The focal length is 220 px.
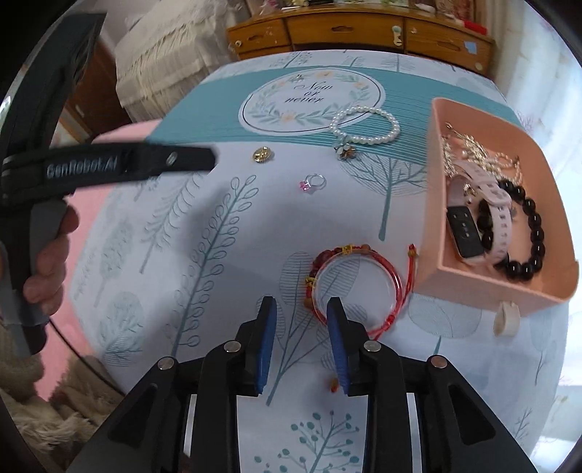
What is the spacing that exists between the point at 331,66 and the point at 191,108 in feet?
0.895

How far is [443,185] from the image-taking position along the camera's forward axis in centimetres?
10.6

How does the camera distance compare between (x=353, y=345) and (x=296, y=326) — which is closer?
(x=353, y=345)

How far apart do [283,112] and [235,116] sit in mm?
78

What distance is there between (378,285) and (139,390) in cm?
14.2

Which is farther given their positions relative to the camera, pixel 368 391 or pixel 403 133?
pixel 403 133

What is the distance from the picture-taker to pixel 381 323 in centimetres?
13.0

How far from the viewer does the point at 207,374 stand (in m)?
0.061

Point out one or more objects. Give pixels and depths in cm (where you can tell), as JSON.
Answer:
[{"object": "tree-print tablecloth", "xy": [204, 233], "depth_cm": 19.1}, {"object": "pink tray", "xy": [484, 287], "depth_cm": 8.7}, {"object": "red bead bracelet", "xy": [358, 287]}]

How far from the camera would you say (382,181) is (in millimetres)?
172

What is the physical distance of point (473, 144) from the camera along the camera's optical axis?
15.1 cm

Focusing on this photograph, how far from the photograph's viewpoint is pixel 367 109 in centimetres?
20.9

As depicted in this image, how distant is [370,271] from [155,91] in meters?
1.855

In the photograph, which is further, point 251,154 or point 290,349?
point 251,154

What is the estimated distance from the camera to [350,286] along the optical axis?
0.474 ft

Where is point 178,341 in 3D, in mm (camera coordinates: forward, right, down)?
(154, -102, 76)

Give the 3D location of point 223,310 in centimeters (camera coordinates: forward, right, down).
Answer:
(15.7, -5.9, 4.6)

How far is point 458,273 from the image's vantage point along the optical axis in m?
0.086
